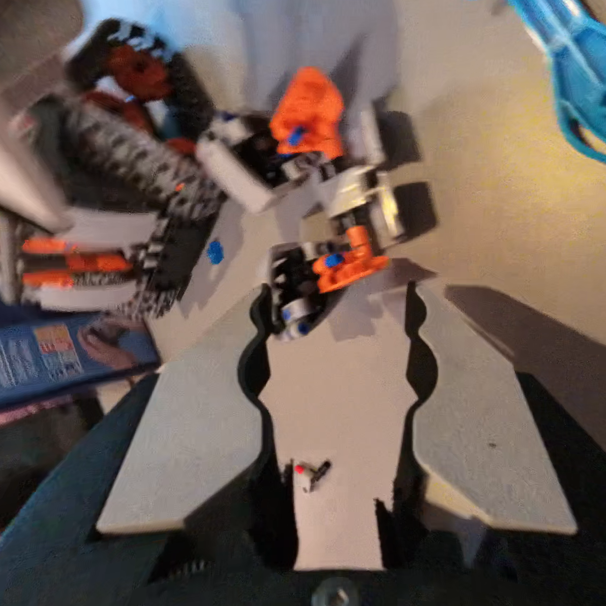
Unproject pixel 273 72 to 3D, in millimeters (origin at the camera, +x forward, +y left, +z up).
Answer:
(217, 13, 118)

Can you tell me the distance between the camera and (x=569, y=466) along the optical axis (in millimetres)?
64

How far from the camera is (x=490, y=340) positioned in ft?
0.484

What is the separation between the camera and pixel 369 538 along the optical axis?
0.220 meters

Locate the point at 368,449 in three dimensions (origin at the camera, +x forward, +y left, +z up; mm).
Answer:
(209, -37, -81)

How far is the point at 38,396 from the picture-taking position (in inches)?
13.31

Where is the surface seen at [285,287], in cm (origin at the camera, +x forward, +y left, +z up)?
(18.2, 0.6, 0.6)

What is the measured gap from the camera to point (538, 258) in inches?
5.16

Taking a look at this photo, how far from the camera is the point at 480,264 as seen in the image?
0.482 feet

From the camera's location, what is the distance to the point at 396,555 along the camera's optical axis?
0.195 metres

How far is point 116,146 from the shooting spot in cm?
22.4

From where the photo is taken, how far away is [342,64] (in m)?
0.183
